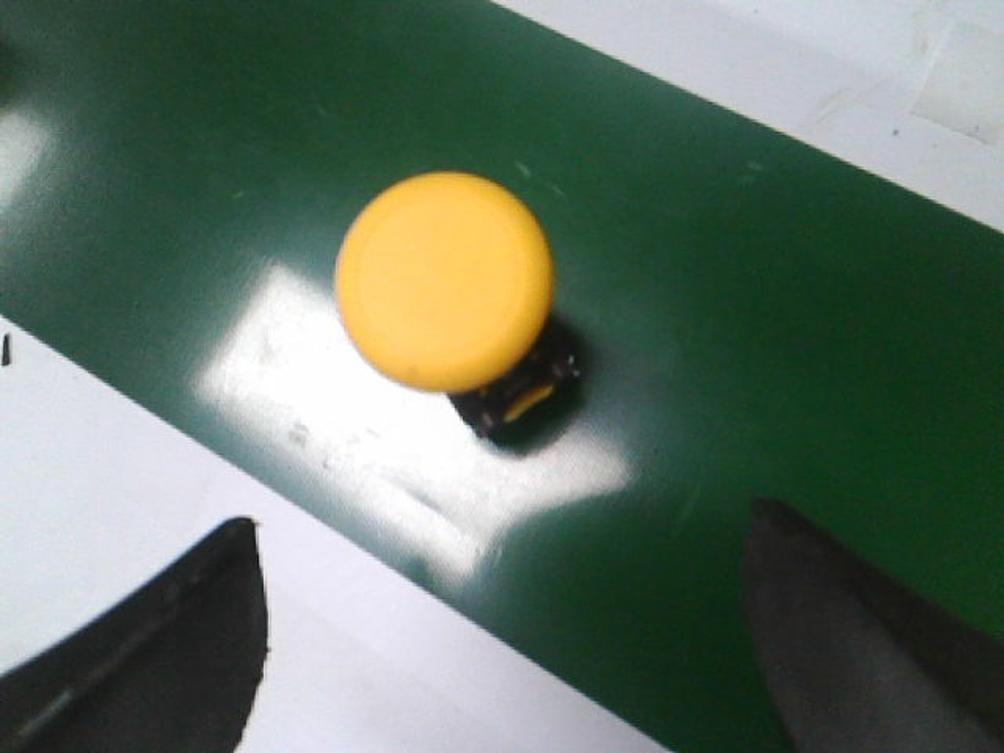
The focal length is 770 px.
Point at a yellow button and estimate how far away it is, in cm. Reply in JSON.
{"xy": [444, 275], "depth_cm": 13.7}
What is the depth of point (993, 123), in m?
0.271
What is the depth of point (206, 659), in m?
0.093
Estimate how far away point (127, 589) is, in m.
0.278
